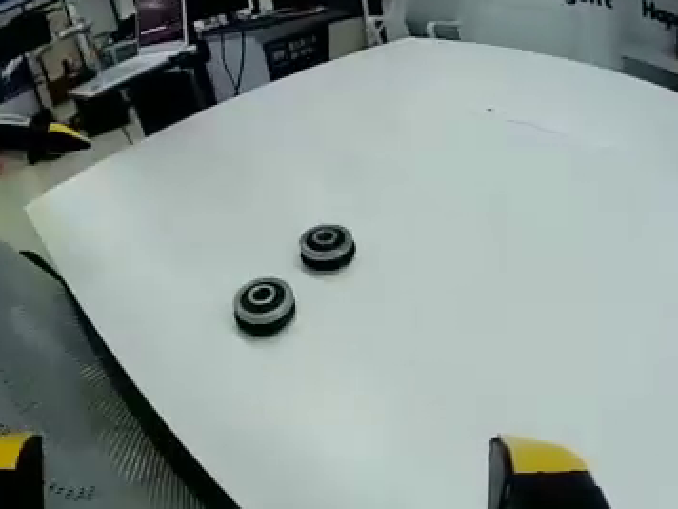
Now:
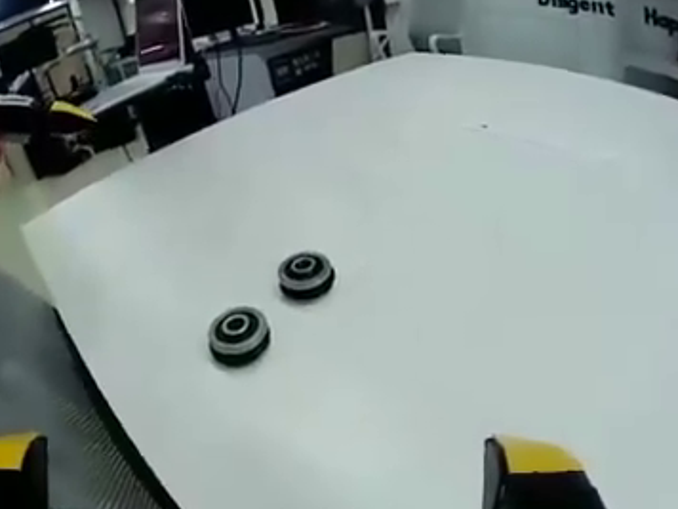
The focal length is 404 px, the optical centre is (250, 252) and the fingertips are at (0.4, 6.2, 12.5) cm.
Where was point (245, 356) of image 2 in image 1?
[271, 326]
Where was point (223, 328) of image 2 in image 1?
[249, 298]
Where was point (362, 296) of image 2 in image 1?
[380, 272]
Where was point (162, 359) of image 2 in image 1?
[184, 329]
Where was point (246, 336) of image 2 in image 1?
[272, 306]
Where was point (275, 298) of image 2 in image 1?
[297, 268]
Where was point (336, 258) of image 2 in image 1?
[355, 231]
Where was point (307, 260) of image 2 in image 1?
[328, 232]
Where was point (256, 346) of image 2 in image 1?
[281, 316]
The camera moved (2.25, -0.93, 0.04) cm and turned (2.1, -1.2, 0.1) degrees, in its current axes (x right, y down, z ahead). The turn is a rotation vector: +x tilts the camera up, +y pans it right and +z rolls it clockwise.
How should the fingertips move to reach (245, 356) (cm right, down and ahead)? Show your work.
In image 1: (271, 326)
Lens distortion: small
Without the rotation = (271, 326) rotated by (-2.1, 1.2, -0.1) degrees = (280, 341)
Shift in x = 280 - 245 = 35 px
Pixels from centre = 280 - 250 = 30 px
Depth = (focal length * move right - pixels from centre * move ahead) / shift = (404 * 2.25 - 30 * 0.04) / 35 = (909 - 1.2) / 35 = 907.8 / 35 = 25.9 cm
Right of the camera = (x - centre x) * depth / focal length = (245 - 250) * 25.9 / 404 = -0.3 cm
Down from the camera = (y - centre y) * depth / focal length = (356 - 252) * 25.9 / 404 = 6.7 cm
Offset = (right, down, depth) - fingertips = (-0.3, 6.7, 25.9) - (0.4, 6.2, 12.5) = (-0.7, 0.5, 13.4) cm
Between the fingers? no
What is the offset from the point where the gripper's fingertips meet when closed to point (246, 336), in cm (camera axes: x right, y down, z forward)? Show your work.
In image 1: (272, 306)
Lens distortion: small
Without the rotation = (272, 306) rotated by (-2.1, 1.2, -0.1) degrees = (281, 321)
Shift in x = 281 - 246 = 35 px
Pixels from centre = 281 - 250 = 31 px
Depth = (focal length * move right - pixels from centre * move ahead) / shift = (404 * 2.25 - 31 * 0.04) / 35 = (909 - 1.24) / 35 = 907.76 / 35 = 25.9 cm
Right of the camera = (x - centre x) * depth / focal length = (246 - 250) * 25.9 / 404 = -0.3 cm
Down from the camera = (y - centre y) * depth / focal length = (336 - 252) * 25.9 / 404 = 5.4 cm
Offset = (right, down, depth) - fingertips = (-0.3, 5.4, 25.9) - (0.4, 6.2, 12.5) = (-0.7, -0.8, 13.4) cm
Between the fingers? no
